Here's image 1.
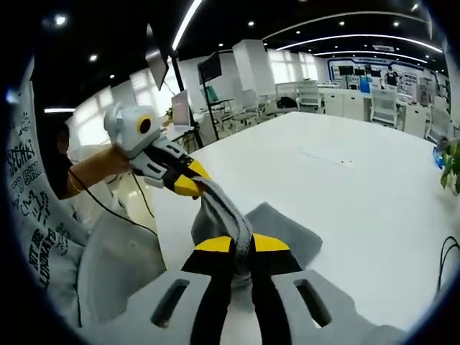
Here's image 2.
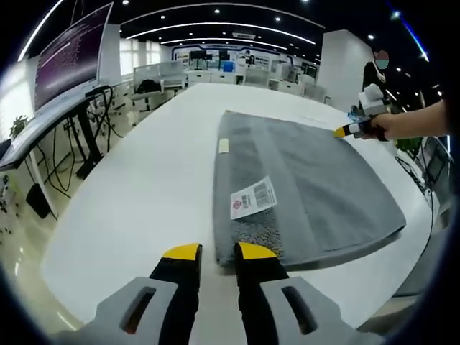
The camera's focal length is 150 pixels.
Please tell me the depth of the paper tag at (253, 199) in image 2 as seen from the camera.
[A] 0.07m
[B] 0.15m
B
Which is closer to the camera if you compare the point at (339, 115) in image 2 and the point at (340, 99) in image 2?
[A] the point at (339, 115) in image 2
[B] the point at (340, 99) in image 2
A
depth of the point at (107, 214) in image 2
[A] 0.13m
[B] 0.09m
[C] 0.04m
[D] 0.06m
A
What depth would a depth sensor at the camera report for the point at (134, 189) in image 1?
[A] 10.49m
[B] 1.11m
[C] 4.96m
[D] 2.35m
D
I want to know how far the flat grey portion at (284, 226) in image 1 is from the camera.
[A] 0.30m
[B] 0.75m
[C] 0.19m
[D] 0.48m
A
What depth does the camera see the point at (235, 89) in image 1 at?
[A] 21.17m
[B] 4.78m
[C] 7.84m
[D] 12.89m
B
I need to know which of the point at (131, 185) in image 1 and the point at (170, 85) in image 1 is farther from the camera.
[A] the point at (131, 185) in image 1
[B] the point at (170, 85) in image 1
B
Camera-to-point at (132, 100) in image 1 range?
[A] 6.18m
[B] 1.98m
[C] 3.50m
C
